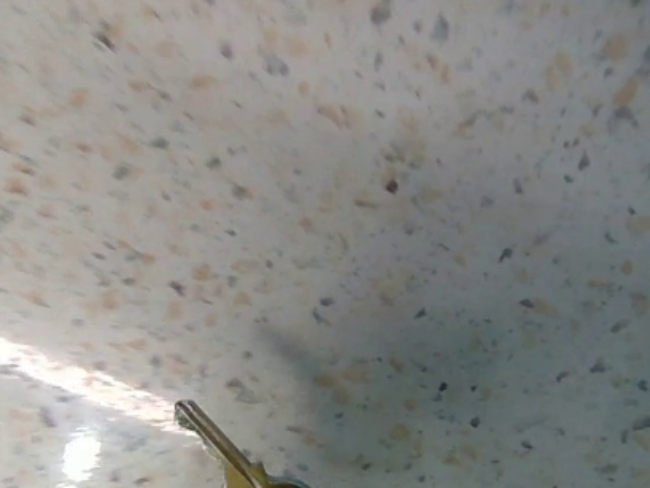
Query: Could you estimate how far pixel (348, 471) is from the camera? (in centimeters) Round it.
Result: 11 cm.
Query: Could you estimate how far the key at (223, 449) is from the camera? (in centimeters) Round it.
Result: 11 cm.
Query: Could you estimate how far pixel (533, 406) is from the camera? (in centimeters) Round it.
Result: 11 cm.
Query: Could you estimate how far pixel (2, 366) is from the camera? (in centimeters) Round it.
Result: 11 cm.
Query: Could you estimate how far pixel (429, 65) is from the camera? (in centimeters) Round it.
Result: 10 cm.
